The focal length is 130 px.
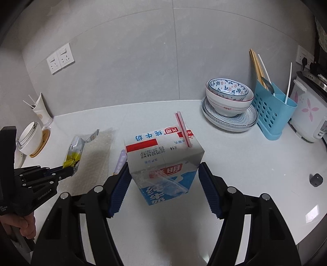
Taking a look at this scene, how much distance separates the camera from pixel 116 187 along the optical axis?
3.04 inches

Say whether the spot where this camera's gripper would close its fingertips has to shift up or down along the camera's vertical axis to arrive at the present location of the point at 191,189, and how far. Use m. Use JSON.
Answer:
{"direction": "down", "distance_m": 0.078}

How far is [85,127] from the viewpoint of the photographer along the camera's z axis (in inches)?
16.27

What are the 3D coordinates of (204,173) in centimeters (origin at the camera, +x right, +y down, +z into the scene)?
(3.1, 3.3, 9.6)

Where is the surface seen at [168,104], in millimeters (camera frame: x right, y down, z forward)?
(7, -103, 449)

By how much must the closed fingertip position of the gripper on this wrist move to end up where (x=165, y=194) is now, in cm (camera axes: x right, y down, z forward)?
(-0.3, 3.9, 1.6)

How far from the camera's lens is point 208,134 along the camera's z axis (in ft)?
1.102

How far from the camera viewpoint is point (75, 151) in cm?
19.0

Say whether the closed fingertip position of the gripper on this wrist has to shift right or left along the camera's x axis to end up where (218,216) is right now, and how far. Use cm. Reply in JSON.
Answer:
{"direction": "right", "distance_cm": 3.2}

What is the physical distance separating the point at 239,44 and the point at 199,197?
446mm

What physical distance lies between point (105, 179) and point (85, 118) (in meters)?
0.328

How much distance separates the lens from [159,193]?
0.136 m

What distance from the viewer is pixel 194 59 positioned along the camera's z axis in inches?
13.37

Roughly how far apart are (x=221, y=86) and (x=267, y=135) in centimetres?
22.3

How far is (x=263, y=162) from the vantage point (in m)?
0.250

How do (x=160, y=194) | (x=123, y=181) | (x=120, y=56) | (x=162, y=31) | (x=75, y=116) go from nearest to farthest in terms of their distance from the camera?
(x=123, y=181) → (x=160, y=194) → (x=162, y=31) → (x=120, y=56) → (x=75, y=116)

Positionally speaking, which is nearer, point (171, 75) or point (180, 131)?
point (180, 131)

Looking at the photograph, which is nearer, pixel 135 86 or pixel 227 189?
pixel 227 189

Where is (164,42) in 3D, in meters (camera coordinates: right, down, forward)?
(-0.007, -0.269, 0.305)

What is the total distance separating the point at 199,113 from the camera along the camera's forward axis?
400mm

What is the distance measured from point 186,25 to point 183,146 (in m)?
0.357

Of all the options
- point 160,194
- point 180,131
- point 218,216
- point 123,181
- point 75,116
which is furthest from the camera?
point 75,116

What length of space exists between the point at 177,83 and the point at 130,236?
0.450 metres

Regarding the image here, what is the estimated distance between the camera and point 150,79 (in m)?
0.401

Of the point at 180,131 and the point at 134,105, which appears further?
the point at 134,105

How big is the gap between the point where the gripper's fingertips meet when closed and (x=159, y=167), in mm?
37

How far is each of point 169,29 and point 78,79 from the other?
392 mm
